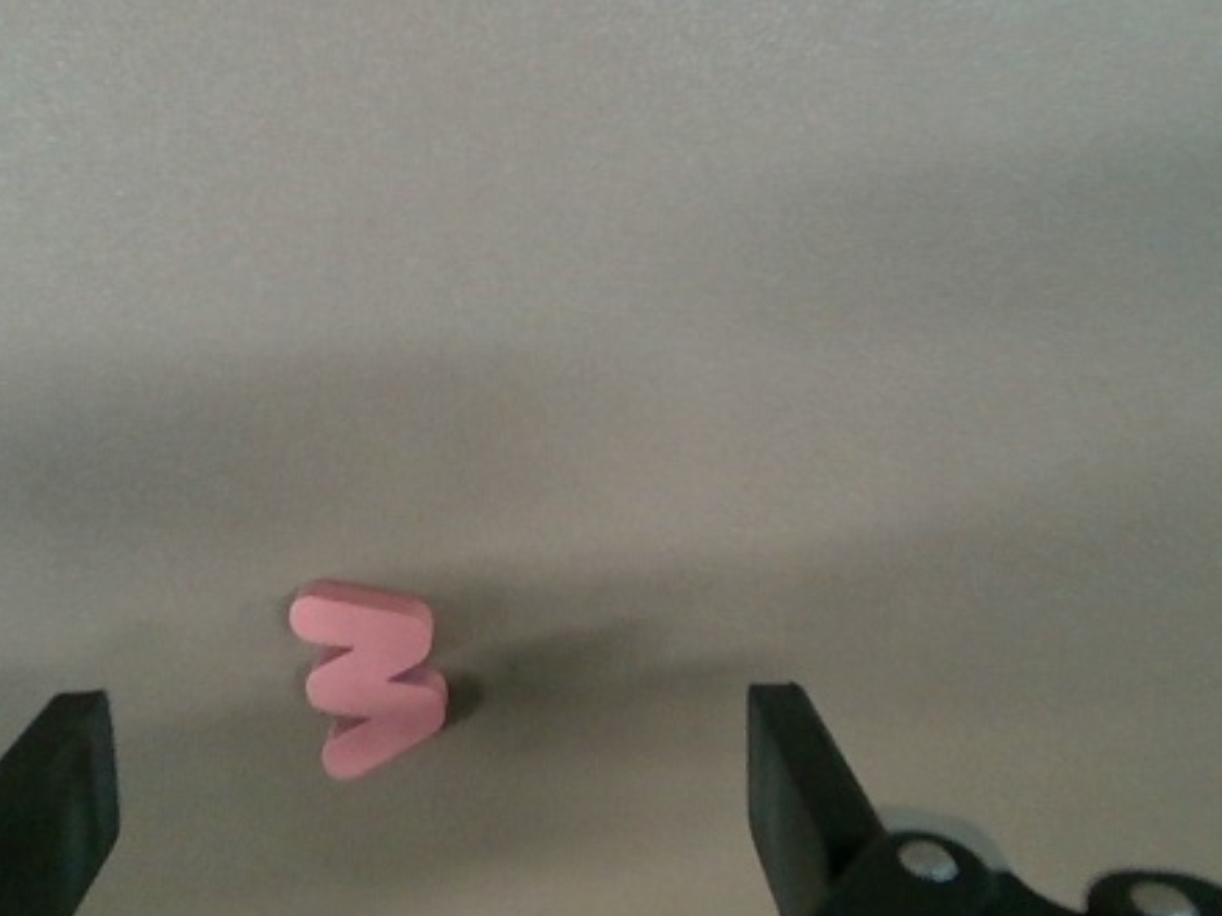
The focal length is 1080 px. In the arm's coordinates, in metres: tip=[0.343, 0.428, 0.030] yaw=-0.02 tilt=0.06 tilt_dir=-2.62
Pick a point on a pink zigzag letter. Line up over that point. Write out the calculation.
Pink zigzag letter: at (371, 680)
Going straight down, the gripper lands at: (454, 605)
Offset right in the picture ≈ -0.014 m
Offset up in the picture ≈ -0.010 m
Picture right, in the arm's axes = (cos(yaw), sin(yaw)) = (cos(-0.02), sin(-0.02)) = (1.000, -0.020)
Picture up, in the arm's axes = (-sin(yaw), cos(yaw)) = (0.020, 1.000)
Move = offset right × picture right + offset up × picture up = -0.014 × (1.000, -0.020) + (-0.010) × (0.020, 1.000) = (-0.014, -0.010) m
Target = tip + move = (0.343, 0.428) + (-0.014, -0.010) = (0.329, 0.418) m
Distance to move = √((-0.014)² + (-0.010)²) = 0.017 m
Lined up to begin with (within 0.02 m)? 0.017 < 0.02, so yes
